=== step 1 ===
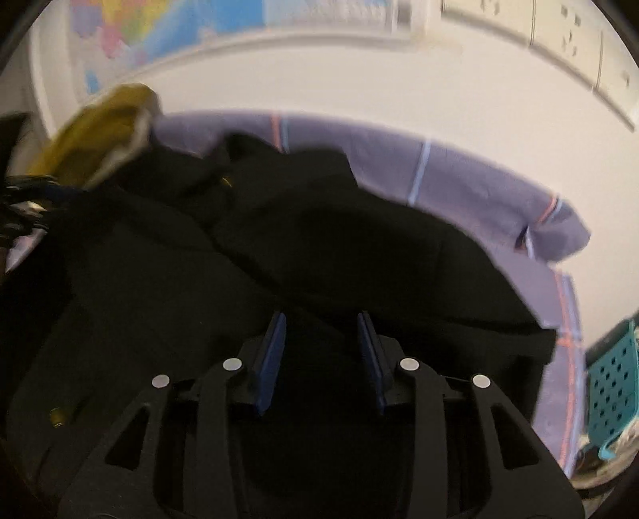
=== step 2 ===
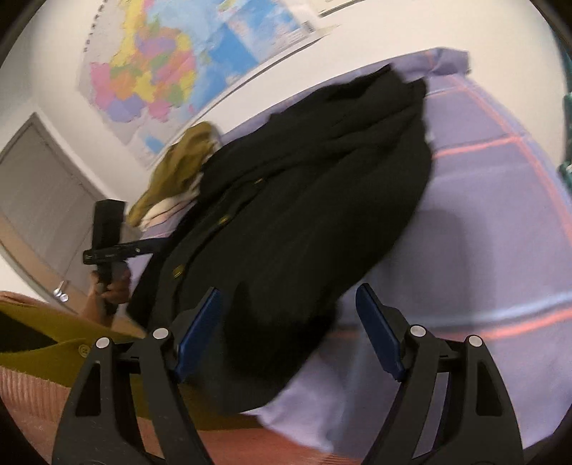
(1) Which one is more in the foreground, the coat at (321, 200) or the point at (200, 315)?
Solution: point at (200, 315)
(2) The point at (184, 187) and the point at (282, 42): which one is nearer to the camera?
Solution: point at (282, 42)
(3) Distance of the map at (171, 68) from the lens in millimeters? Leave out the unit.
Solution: 439
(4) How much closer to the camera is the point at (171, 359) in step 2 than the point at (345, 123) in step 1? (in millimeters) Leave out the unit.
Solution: 178
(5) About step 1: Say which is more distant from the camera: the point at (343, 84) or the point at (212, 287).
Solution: point at (343, 84)
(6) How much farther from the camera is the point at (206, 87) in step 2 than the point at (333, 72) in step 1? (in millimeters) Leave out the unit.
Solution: 282
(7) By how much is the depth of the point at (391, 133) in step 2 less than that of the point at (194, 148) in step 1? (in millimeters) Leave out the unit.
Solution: 135
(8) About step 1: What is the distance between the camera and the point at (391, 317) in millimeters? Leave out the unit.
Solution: 116
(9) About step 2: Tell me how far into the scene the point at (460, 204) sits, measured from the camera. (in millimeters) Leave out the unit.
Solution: 122
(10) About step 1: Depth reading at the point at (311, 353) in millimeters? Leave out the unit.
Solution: 107
